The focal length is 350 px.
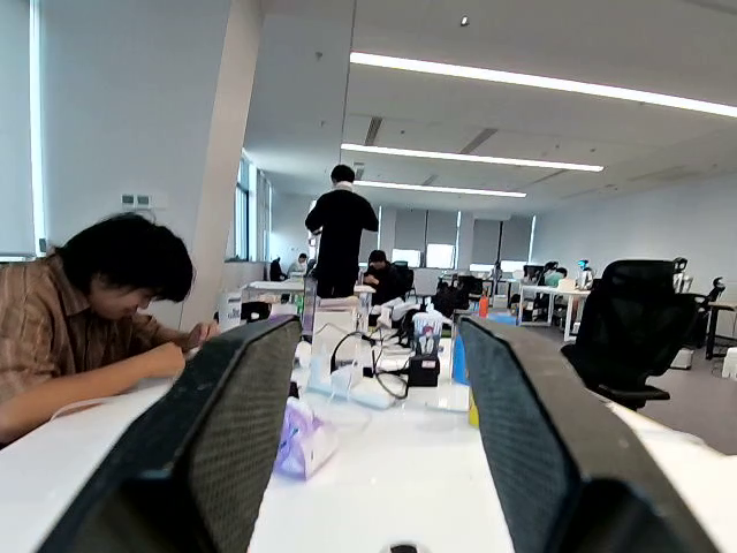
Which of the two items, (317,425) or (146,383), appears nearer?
(317,425)

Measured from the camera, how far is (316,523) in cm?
39.7

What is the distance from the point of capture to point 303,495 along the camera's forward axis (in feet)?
1.455

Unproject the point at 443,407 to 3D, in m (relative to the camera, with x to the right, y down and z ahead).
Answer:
(0.147, 0.228, 0.748)

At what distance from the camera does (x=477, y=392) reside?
0.280 feet

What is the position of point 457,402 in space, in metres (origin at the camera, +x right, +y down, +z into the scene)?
(0.182, 0.225, 0.773)

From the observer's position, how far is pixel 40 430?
1.881ft

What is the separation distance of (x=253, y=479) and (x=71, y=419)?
77.3 centimetres

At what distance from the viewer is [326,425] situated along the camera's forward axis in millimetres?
536

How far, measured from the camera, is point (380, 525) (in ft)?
1.303

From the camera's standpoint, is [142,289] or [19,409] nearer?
[19,409]

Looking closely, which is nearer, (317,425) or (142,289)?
(317,425)

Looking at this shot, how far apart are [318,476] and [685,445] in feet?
2.102

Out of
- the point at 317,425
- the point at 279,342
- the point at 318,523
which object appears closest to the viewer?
the point at 279,342

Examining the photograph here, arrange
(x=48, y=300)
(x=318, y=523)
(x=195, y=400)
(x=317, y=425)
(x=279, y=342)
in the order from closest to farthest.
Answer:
(x=195, y=400) → (x=279, y=342) → (x=318, y=523) → (x=317, y=425) → (x=48, y=300)

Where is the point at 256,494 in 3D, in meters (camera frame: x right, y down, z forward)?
(-0.026, 0.041, 0.075)

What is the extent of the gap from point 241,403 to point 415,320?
0.986 m

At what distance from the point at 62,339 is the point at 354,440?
0.662 metres

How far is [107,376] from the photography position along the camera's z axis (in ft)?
2.329

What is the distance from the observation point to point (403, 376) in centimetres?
90.6

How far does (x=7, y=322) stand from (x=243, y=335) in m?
0.884

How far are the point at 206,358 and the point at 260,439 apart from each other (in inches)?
0.86

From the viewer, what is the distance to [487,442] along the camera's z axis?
0.080 meters
